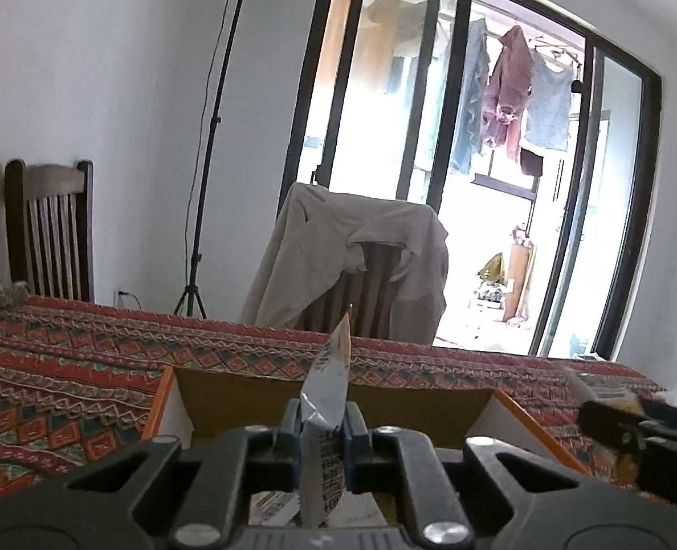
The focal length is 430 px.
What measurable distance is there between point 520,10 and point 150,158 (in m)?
2.300

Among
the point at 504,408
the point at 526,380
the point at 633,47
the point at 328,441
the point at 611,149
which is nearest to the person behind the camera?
the point at 328,441

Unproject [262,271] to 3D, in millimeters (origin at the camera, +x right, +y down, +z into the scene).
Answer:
(-224, -11, 1247)

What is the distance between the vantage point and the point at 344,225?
3.965 feet

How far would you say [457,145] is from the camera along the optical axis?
2476mm

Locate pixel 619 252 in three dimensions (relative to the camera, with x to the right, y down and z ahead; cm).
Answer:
(188.4, -18.7, 241.5)

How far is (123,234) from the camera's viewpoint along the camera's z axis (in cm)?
146.6

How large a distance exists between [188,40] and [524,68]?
2184 millimetres

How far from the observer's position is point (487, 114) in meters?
2.888

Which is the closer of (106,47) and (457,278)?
(106,47)

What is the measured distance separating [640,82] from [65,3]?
3142 millimetres

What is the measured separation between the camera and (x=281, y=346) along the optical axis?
60.9 centimetres

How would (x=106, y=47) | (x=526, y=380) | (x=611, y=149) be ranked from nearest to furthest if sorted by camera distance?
(x=526, y=380) → (x=106, y=47) → (x=611, y=149)

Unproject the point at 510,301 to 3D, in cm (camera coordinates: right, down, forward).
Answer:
(166.8, 23.3, 388.7)

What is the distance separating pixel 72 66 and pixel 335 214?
828 mm

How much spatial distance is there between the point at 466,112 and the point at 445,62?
0.523m

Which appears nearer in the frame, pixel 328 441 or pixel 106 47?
pixel 328 441

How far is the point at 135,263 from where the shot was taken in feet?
5.426

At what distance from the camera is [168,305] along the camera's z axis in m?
1.858

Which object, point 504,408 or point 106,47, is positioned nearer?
point 504,408

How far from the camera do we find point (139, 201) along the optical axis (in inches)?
63.07

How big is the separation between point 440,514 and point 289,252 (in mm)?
1152

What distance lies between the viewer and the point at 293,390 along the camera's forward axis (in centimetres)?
36.5
